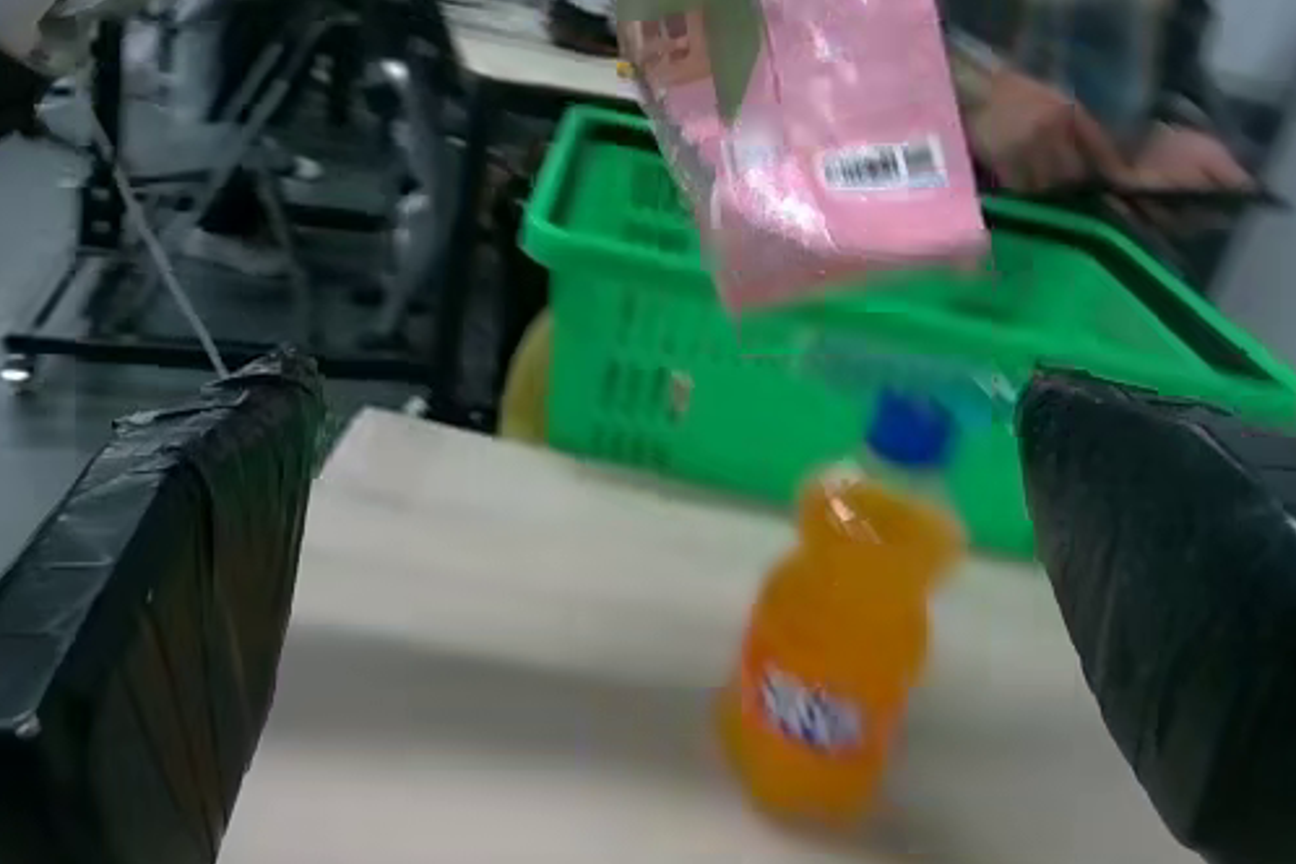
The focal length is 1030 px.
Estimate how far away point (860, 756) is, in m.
0.359
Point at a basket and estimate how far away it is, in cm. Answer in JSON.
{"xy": [664, 389], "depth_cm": 56.7}
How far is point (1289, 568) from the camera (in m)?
0.063
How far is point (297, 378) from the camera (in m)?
0.098
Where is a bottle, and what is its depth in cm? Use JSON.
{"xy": [831, 657], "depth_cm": 34.6}
